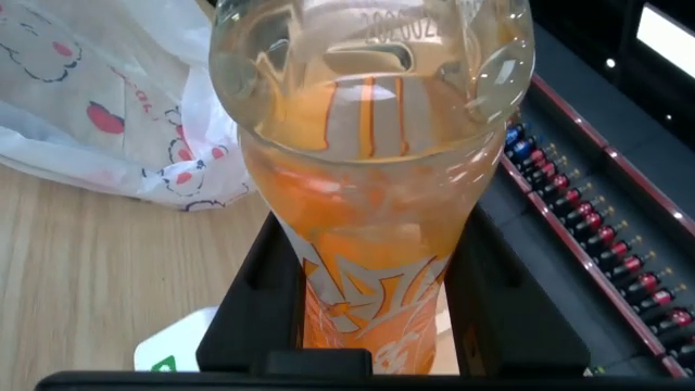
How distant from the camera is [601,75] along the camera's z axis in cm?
180.1

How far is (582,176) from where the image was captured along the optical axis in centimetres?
163.3

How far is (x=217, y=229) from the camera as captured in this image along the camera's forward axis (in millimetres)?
291

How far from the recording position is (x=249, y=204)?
0.35m

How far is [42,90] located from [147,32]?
0.17 meters

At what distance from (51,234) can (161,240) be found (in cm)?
6.3

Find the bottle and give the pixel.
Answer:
[368, 186]

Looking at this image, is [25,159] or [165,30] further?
[165,30]

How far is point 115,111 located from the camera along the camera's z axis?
285 mm

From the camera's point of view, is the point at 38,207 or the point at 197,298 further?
the point at 197,298

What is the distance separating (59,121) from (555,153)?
1943 mm

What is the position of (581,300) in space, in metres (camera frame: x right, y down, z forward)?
(1.077, 0.447, 1.577)

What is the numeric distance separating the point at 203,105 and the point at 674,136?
79.72 inches

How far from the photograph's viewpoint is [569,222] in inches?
62.06

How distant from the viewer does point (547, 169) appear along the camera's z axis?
169.8cm

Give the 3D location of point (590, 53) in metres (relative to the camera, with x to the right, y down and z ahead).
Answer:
(1.316, -0.789, 1.840)

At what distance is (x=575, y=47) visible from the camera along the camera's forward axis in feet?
6.26

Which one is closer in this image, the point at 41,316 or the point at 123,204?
the point at 41,316
